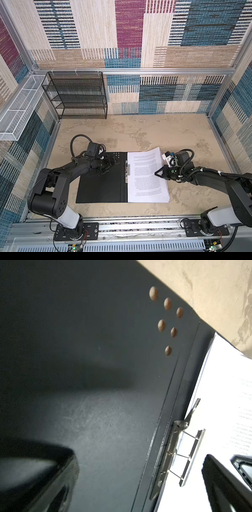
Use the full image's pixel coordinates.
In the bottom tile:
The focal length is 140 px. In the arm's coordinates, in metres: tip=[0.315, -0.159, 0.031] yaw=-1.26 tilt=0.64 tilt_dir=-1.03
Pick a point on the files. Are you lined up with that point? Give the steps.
Files: pixel (241, 400)
Going straight down, the gripper lands at: (123, 442)
Offset right in the picture ~ 0.197 m
Offset up in the picture ~ -0.014 m, after correcting for the viewing angle (in raw pixels, the point is above the landing spot)
Picture right, in the arm's axes = (cos(yaw), sin(yaw)) = (cos(-1.26), sin(-1.26)) = (0.306, -0.952)
Picture up, in the arm's axes = (-sin(yaw), cos(yaw)) = (0.952, 0.306)
Move = offset right * picture right + offset up * picture up = 0.197 * (0.306, -0.952) + (-0.014) * (0.952, 0.306) = (0.047, -0.192) m
New position = tip + move = (0.315, -0.159) + (0.047, -0.192) = (0.362, -0.351) m
Length of the move = sqrt(0.047**2 + (-0.192)**2) = 0.198 m
Lined up (within 0.02 m)? 0.198 >= 0.02, so no
